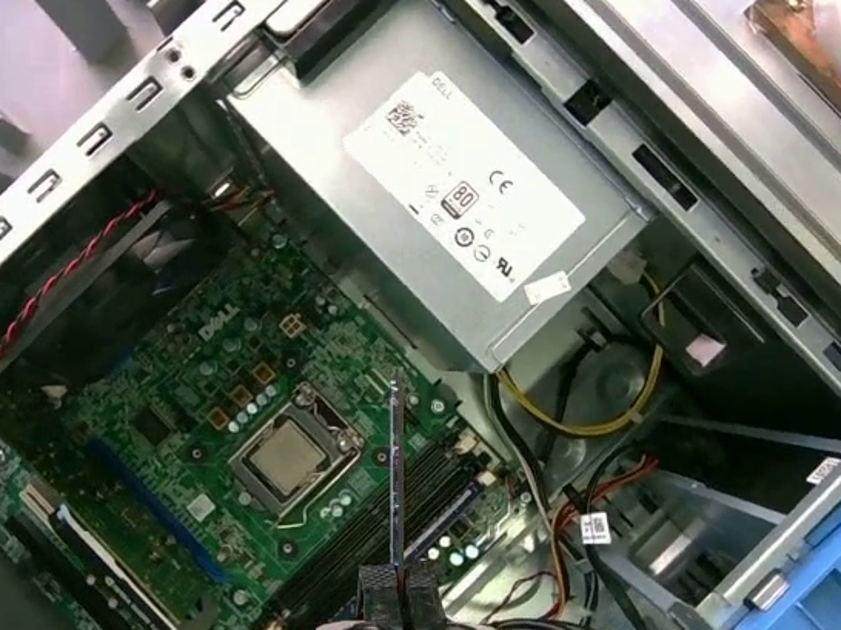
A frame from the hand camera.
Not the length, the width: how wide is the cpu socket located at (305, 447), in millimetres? 66 millimetres
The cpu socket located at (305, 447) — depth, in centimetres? 34.4 centimetres
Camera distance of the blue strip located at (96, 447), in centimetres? 34.4 centimetres
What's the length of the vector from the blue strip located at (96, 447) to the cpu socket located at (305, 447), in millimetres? 118 millimetres
